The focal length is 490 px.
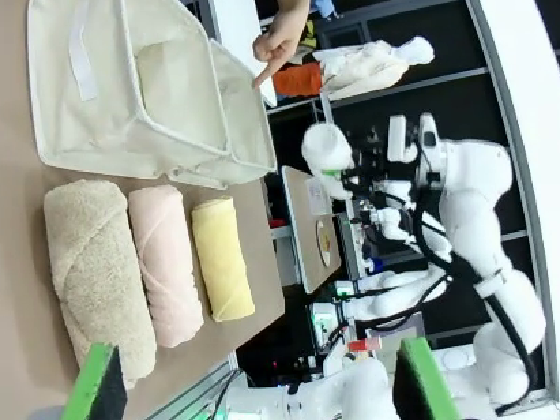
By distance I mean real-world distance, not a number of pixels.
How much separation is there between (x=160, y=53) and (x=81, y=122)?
0.29 meters

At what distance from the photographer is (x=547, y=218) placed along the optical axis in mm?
3691

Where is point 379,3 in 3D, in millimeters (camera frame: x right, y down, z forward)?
(908, -1851, 4144)

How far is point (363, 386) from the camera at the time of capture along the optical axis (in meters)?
1.01

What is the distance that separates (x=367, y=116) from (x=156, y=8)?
375.4 cm

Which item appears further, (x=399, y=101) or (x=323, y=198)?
(x=399, y=101)

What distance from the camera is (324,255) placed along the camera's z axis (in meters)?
2.62

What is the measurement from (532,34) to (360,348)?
119.12 inches

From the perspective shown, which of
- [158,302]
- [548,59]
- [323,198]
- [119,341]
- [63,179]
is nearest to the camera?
[119,341]

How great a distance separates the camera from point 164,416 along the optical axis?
880 millimetres

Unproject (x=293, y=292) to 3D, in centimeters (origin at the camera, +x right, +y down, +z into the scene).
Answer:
(6.2, 36.9, 220.3)

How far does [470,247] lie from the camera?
2.778ft

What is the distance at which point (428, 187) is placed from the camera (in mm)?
879

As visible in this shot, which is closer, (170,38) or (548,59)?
(170,38)

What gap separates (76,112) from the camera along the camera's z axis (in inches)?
19.27

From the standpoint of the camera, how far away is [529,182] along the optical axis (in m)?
3.76

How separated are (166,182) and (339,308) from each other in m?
1.69

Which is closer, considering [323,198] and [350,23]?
[323,198]

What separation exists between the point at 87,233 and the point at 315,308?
1791 millimetres

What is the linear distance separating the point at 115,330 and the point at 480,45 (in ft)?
14.11

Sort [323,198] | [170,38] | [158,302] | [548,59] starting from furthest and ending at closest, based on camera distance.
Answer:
[548,59], [323,198], [170,38], [158,302]

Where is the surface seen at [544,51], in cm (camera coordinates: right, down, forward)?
(227.3, -135.2, 368.9)

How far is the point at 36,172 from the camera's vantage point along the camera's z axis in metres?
0.48
